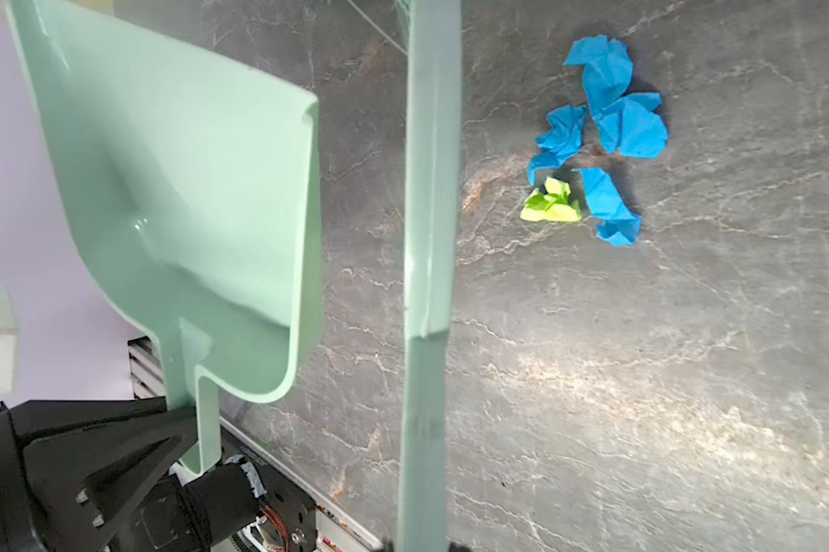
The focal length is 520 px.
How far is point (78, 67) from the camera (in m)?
0.21
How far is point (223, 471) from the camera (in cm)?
52.4
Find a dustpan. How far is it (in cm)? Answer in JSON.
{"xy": [178, 133], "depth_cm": 20.0}
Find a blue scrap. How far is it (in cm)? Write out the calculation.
Location: (605, 204)
Edge pixels: (599, 169), (625, 245)
Span in pixels = √((625 - 599)² + (245 - 169)²) = 80 px
True span ≈ 3.5 cm
Depth = focal length · true span / span in pixels = 520 · 3.5 / 80 = 22.8 cm
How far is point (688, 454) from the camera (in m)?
0.24
